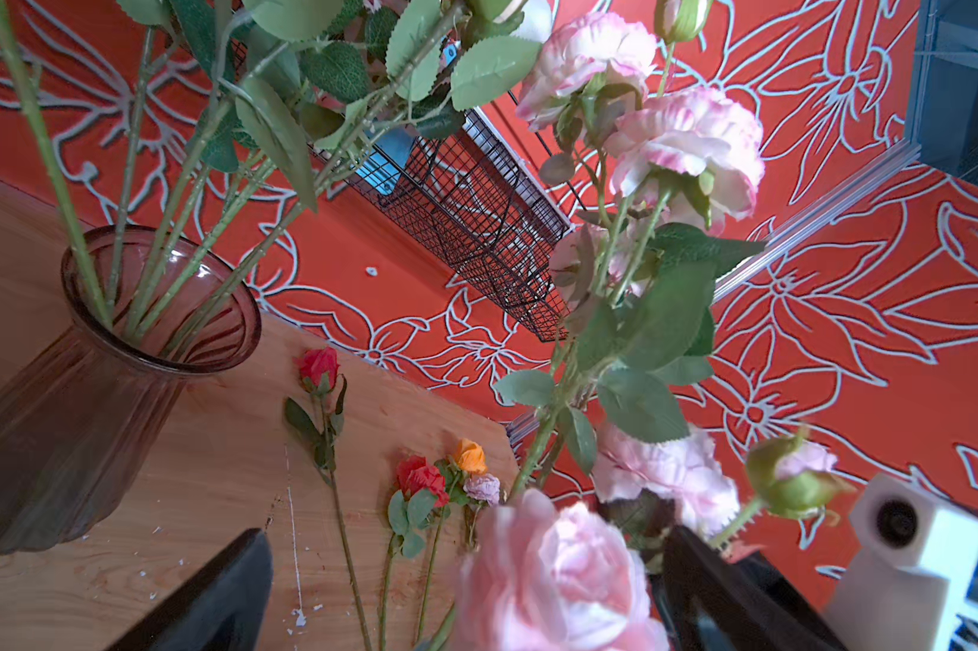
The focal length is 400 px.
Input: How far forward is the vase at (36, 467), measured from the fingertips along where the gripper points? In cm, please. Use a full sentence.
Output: The approach depth from the fingertips to the vase at (36, 467) is about 11 cm.
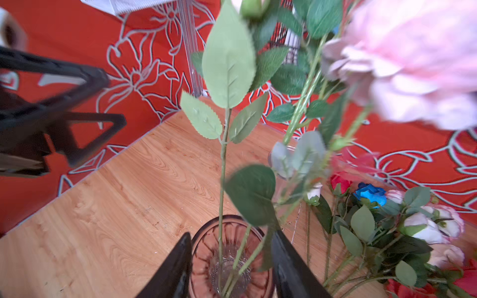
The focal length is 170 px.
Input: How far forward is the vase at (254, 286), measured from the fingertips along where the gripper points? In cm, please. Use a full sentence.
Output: The approach depth from the fingertips to the vase at (254, 286) is about 3 cm.
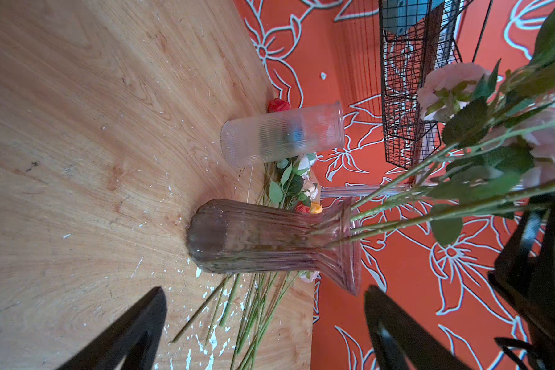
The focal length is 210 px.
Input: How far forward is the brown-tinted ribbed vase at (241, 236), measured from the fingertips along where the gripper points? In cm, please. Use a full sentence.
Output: The approach depth from the fingertips to the brown-tinted ribbed vase at (241, 236) is about 14 cm.
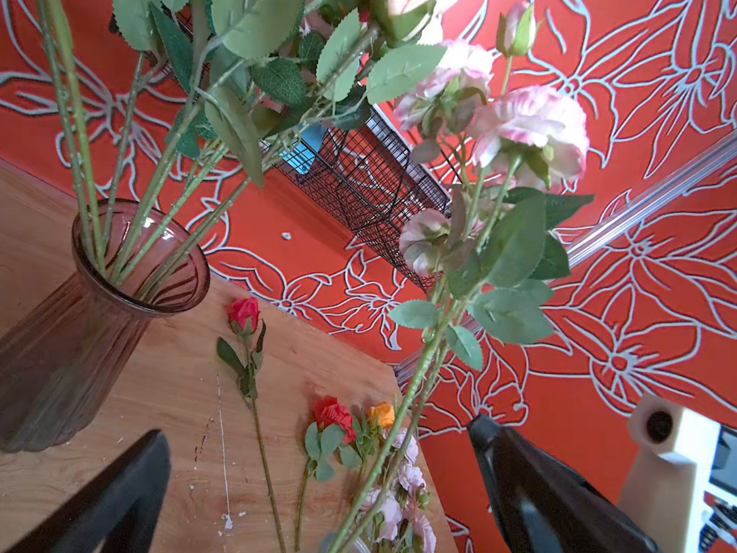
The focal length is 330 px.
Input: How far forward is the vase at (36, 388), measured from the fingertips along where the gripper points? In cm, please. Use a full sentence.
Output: The approach depth from the fingertips to the vase at (36, 388) is about 12 cm.
